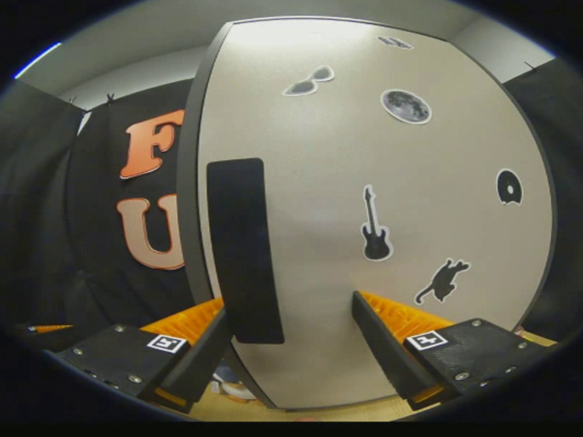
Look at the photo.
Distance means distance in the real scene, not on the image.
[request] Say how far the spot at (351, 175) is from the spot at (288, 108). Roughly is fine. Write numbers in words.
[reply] Eight centimetres.
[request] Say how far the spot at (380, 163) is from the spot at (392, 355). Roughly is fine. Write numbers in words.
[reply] Fifteen centimetres.
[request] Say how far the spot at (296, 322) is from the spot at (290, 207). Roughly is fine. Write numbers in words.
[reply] Ten centimetres.
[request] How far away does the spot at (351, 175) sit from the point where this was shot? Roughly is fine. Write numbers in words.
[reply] Sixteen centimetres.
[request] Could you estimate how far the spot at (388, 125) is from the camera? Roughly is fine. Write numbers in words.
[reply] Sixteen centimetres.
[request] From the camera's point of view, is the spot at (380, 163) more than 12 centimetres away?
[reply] Yes.
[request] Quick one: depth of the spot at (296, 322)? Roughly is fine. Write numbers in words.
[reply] Fifteen centimetres.
